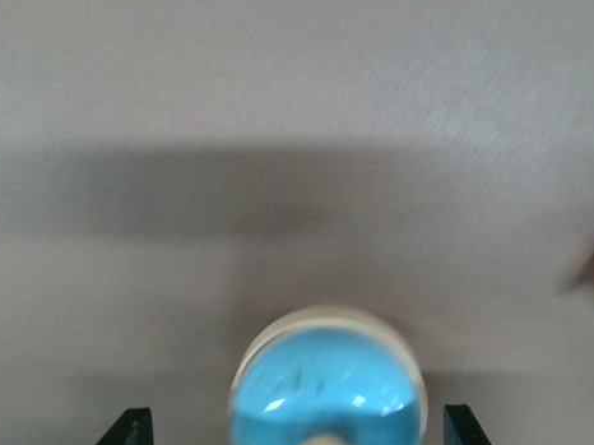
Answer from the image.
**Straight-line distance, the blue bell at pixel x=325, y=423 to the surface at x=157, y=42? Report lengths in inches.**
4.8 inches

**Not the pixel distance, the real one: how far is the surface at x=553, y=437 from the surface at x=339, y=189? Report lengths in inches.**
4.3 inches

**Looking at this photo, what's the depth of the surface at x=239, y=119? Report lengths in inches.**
6.1 inches

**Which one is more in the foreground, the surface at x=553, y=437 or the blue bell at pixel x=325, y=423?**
the blue bell at pixel x=325, y=423

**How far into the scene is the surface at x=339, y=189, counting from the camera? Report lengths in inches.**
6.1 inches

